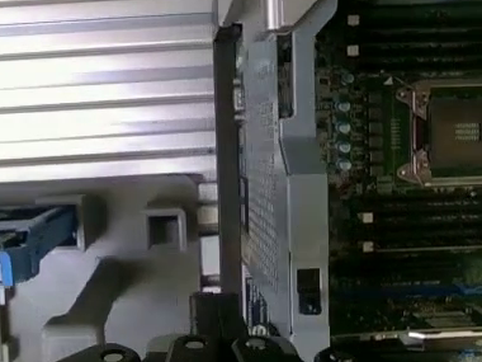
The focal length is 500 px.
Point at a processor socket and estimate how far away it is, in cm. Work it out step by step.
Pixel: (469, 125)
Edge pixels: (462, 80), (465, 184)
Size in pixels = √((465 − 462)² + (184 − 80)²) = 104 px
Real size ≈ 7.5 cm
Depth = focal length × real size ÷ size in pixels = 500 × 7.5 ÷ 104 = 36.1 cm
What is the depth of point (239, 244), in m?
0.362
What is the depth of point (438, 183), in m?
0.359
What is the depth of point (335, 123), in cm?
35.6
